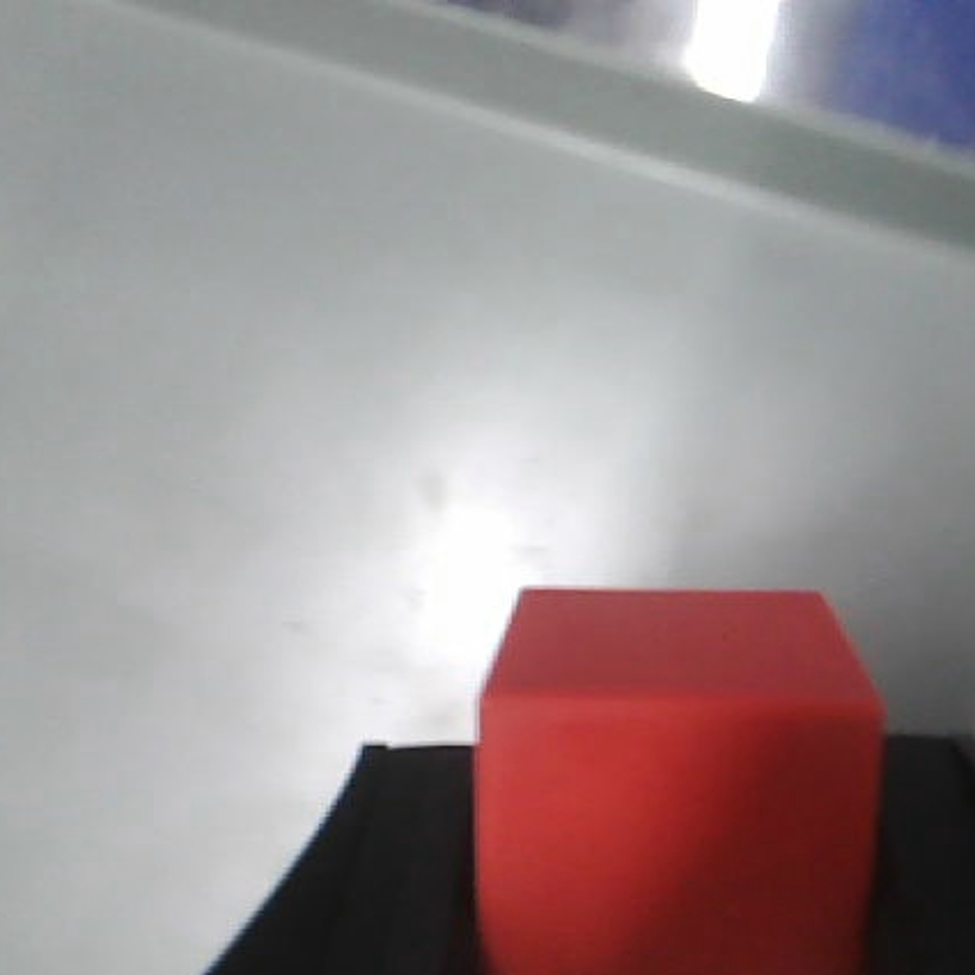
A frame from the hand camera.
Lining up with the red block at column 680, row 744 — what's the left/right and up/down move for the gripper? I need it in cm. 0.1 cm right / 1.8 cm up.
